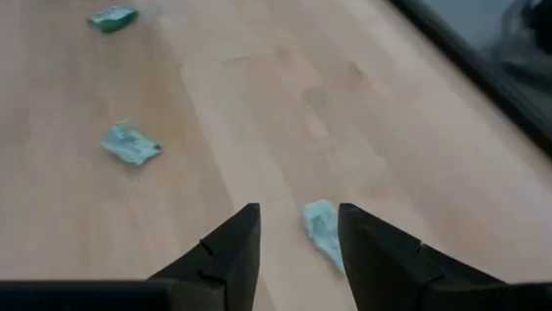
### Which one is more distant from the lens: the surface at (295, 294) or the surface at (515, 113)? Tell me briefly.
The surface at (515, 113).

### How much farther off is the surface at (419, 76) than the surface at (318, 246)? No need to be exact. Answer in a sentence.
It's 124 millimeters farther away.

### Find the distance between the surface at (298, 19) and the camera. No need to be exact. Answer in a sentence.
It's roughly 398 millimeters from the lens.

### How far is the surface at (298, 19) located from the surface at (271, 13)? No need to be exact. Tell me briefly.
Just about 35 millimeters.

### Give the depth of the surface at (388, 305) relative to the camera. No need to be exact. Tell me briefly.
Maybe 71 millimeters.

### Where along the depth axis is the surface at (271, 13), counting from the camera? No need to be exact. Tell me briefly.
399 millimeters.

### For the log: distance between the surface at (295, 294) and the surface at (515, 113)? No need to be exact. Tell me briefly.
approx 296 millimeters

